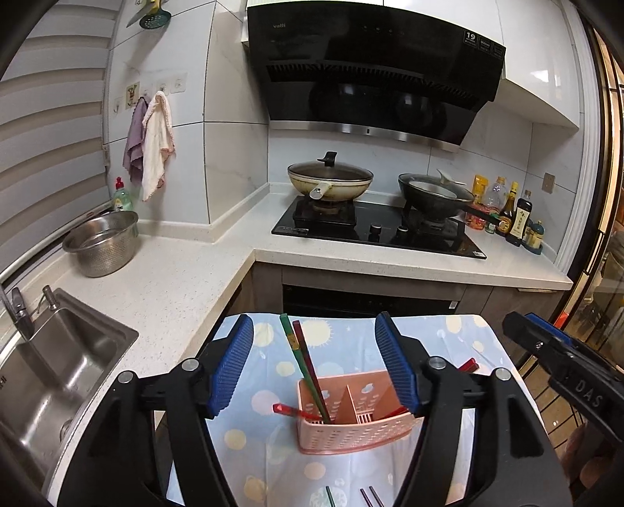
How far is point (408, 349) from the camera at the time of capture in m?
0.085

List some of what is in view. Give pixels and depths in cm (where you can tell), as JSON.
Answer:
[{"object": "pink slotted utensil basket", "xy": [351, 429], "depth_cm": 19.8}, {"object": "dark red chopstick", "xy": [304, 346], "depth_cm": 22.5}, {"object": "patterned cloth", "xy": [273, 460]}, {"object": "steel sink", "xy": [57, 370]}, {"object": "hob", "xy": [378, 230], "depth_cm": 75.5}, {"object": "colander", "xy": [103, 242]}]

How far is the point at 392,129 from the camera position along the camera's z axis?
90.6cm

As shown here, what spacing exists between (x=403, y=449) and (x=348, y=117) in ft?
3.570

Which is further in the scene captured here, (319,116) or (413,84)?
(319,116)

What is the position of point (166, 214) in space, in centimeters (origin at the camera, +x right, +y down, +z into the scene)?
(-46.9, -12.4, 66.2)

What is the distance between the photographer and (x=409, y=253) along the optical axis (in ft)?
2.281

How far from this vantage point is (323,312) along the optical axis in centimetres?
76.6

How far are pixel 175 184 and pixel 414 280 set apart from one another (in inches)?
30.07

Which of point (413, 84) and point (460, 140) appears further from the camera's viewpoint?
point (460, 140)

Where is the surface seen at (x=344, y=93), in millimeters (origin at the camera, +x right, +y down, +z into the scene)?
(126, -634, 796)

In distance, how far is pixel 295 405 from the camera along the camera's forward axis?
0.334 m

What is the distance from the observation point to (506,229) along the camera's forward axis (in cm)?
87.2

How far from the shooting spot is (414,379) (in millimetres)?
70

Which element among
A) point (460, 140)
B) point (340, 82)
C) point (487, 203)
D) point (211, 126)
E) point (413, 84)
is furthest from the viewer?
point (487, 203)

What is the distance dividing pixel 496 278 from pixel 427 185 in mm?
437

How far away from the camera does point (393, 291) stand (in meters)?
0.686

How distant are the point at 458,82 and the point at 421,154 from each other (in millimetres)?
463
